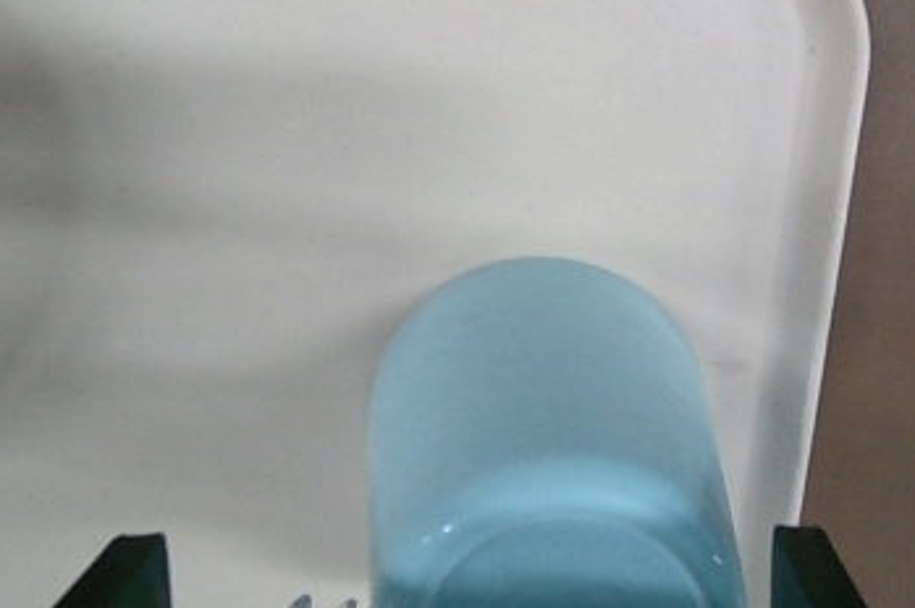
Question: If a hand at the photo's centre retreats from the tray at pixel [221, 90], does it go right or left?
Answer: right

Question: When the tray at pixel [221, 90] is dragged toward the photo's centre, which side of it leads, left or right?
Answer: right

